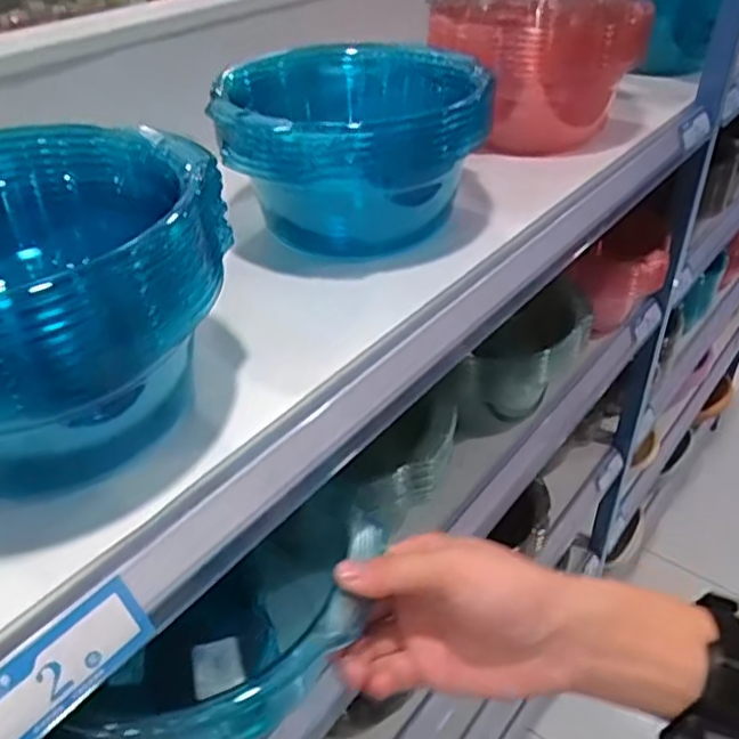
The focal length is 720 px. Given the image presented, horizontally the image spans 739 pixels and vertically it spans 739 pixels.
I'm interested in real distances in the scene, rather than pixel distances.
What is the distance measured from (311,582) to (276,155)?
36.5 cm

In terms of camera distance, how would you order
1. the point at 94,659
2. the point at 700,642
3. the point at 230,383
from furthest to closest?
1. the point at 230,383
2. the point at 700,642
3. the point at 94,659

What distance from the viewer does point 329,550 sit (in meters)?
0.66

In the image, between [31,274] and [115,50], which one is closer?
[31,274]

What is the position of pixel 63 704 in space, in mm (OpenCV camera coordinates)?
(-141, 154, 331)

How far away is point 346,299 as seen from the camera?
1.745 feet

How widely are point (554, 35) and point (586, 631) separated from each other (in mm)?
522

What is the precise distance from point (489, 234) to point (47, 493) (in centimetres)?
39.3

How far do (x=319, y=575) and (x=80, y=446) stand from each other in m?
0.31

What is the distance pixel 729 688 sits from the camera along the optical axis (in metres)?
0.38

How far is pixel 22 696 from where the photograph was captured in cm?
32.1

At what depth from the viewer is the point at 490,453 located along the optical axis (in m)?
0.83

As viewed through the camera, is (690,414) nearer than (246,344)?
No

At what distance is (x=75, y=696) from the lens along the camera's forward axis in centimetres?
33.6

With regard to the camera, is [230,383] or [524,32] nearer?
[230,383]

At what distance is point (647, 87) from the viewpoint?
0.90m

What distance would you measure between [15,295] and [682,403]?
4.752 feet

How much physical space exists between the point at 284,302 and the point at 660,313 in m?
0.68

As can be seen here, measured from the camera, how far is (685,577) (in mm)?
1750

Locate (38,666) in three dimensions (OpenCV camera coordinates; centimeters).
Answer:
(-15.0, 13.5, 32.8)

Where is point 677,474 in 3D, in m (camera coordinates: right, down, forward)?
(0.746, 0.255, 1.746)

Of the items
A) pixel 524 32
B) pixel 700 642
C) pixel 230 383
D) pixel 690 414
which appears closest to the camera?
pixel 700 642

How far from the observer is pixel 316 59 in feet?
1.98
